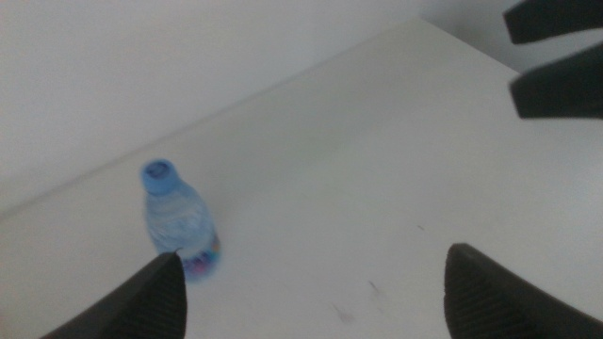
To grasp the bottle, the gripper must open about 2.5 in.
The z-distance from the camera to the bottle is 16.6 in.
